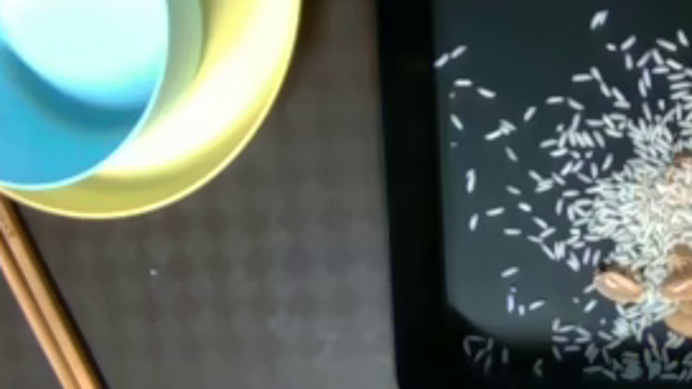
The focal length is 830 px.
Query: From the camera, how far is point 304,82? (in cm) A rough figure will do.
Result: 33
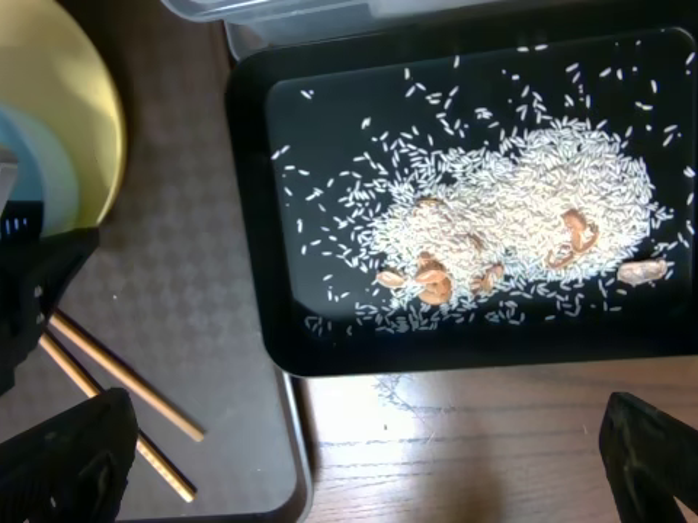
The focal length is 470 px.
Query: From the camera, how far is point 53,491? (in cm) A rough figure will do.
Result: 7
